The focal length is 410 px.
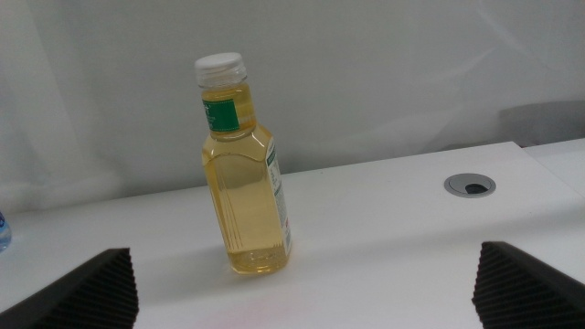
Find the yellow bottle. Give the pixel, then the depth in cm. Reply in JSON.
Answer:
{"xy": [243, 169], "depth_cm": 33.7}

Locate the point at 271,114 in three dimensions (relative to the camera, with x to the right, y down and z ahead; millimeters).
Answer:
(-20, -72, 569)

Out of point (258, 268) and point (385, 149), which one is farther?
point (385, 149)

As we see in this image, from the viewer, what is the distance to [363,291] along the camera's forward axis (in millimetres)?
357

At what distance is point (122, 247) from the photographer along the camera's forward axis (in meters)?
0.478

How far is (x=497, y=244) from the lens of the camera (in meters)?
0.112

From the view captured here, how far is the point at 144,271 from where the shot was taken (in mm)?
429

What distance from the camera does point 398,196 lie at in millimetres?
489

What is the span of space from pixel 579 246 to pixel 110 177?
0.562 meters

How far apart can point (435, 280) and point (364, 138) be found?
0.913 ft

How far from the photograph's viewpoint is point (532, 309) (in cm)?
9.4

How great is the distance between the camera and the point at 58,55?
0.509m

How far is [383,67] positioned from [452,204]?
0.206 metres

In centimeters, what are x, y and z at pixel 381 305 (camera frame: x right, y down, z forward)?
(7.8, 11.4, 34.0)

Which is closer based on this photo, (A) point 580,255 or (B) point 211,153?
(B) point 211,153

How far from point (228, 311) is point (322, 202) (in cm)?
18.9

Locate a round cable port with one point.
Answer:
[469,185]

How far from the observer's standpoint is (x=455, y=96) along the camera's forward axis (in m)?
0.585

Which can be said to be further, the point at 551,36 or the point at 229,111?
the point at 551,36
